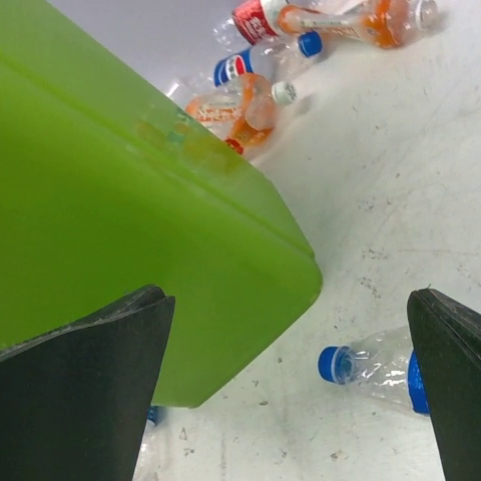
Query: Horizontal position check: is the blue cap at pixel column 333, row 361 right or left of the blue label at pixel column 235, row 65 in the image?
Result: right
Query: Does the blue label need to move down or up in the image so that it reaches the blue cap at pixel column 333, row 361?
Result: down
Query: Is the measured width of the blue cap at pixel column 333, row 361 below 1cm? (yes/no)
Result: no
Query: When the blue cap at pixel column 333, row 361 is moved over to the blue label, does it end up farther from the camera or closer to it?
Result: farther
